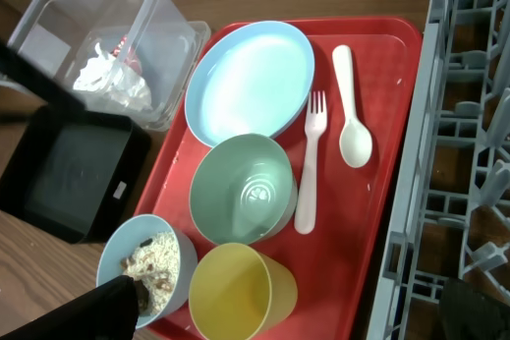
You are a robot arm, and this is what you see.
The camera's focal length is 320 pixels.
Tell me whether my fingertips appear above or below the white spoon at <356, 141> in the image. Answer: Below.
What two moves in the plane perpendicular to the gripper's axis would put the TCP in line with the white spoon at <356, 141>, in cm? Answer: Right 6.9 cm and down 3.4 cm.
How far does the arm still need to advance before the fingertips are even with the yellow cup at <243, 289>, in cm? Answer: Around 16.4 cm.
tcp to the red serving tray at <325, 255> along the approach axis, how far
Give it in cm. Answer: Around 18.2 cm.
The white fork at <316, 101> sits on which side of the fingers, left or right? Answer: Right.
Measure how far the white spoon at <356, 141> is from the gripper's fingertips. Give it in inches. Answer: Around 10.2 in.
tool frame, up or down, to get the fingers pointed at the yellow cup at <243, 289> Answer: Down.
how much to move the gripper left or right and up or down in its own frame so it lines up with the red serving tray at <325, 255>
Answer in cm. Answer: Right 3.5 cm and down 13.1 cm.
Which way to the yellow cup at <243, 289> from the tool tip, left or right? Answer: Left.
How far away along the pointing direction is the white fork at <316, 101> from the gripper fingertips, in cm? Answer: Around 30.2 cm.
